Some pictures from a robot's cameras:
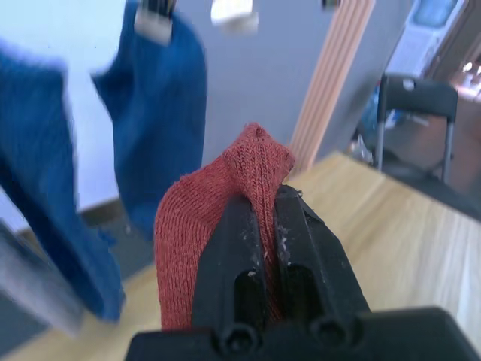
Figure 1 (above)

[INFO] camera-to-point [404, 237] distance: 38.9 cm
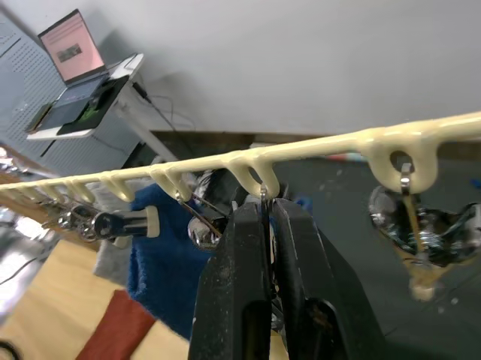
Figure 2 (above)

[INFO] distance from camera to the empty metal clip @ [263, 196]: 9.3 cm
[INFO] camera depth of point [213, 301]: 6.1 cm
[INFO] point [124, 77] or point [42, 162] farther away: point [42, 162]
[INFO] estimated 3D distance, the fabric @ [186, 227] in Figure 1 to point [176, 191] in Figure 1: 1.5 cm
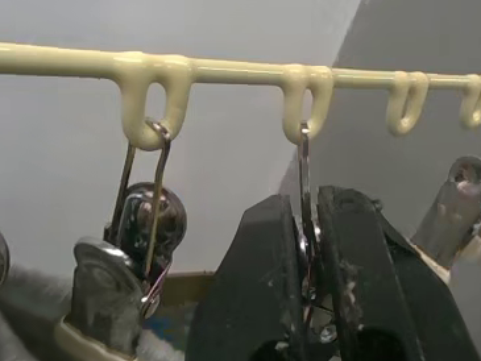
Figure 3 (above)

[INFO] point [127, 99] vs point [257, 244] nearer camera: point [257, 244]
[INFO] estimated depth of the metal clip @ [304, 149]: 12.6 cm
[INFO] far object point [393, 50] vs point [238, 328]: point [393, 50]
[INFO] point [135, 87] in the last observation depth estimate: 10.8 cm
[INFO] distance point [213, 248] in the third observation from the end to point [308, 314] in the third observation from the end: 2.5 cm
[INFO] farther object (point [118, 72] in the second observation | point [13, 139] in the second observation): point [13, 139] in the second observation
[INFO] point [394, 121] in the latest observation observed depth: 15.8 cm
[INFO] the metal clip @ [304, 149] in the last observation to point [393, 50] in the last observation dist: 80.2 cm
